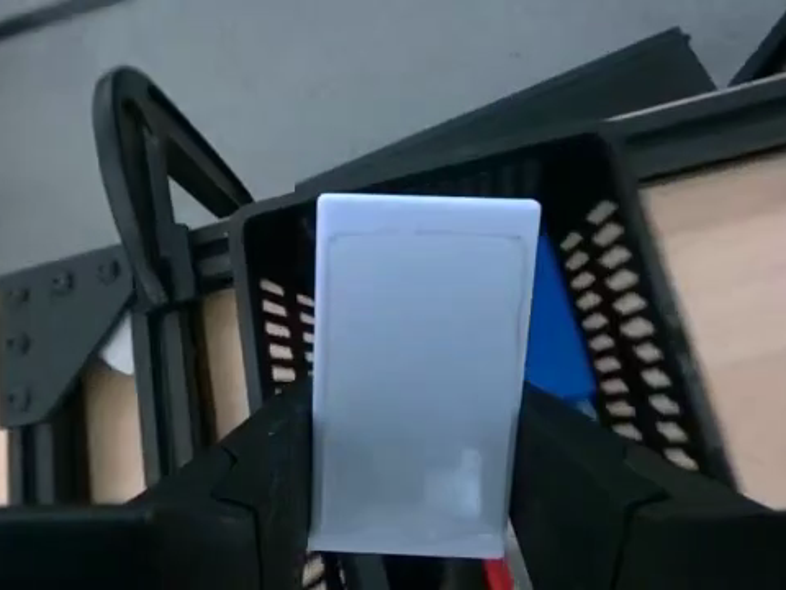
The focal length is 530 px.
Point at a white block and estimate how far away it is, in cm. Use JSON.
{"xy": [424, 256], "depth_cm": 8.5}
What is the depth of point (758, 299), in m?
0.171
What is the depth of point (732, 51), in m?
0.998
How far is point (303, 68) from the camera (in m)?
1.187
